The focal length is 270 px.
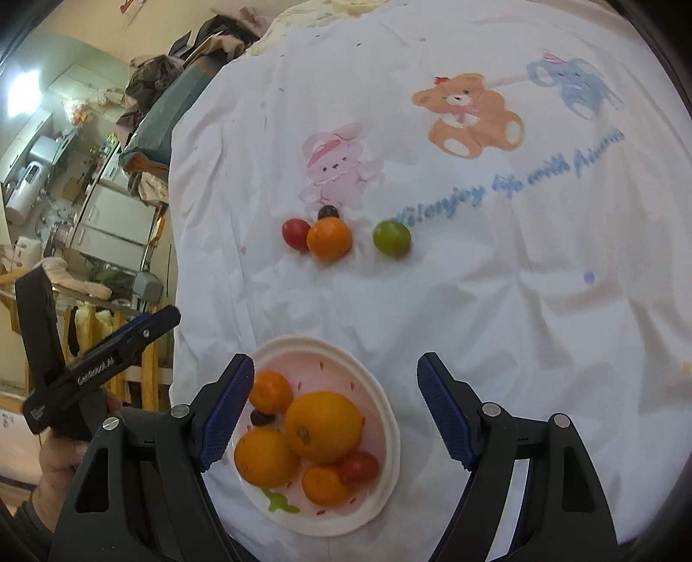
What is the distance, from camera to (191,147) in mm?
442

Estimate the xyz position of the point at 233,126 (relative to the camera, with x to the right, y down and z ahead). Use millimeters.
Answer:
(-222, -351, 470)

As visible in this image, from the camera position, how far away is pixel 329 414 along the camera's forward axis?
18.2cm

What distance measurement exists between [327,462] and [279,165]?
36.2 cm

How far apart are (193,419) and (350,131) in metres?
0.340

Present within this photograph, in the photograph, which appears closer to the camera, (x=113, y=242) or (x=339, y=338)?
(x=339, y=338)

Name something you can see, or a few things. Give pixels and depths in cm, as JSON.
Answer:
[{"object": "green fruit", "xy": [392, 238], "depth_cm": 21.7}, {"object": "dark grape", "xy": [261, 417], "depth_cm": 24.0}, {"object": "red tomato", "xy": [358, 467], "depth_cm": 16.8}]

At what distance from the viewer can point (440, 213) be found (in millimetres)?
211

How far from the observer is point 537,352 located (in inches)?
5.62

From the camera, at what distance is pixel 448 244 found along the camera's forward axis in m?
0.202

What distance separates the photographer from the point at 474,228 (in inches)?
7.54

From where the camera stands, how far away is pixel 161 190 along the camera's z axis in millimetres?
703

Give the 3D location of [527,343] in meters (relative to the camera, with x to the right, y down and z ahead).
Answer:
(0.135, 0.039, 0.150)

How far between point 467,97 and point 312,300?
28.4 centimetres

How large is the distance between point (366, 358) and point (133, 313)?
153.7cm

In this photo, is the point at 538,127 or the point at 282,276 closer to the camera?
the point at 538,127

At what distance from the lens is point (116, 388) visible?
1182 millimetres

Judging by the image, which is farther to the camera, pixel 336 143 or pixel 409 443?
pixel 336 143
